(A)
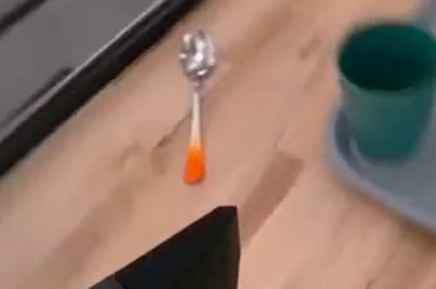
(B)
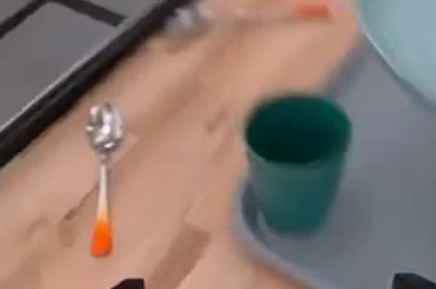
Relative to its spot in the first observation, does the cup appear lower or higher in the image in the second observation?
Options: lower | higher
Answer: lower
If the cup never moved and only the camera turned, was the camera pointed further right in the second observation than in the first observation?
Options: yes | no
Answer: yes
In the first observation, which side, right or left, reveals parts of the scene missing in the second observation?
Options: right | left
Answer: left
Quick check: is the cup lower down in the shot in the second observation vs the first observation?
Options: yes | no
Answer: yes
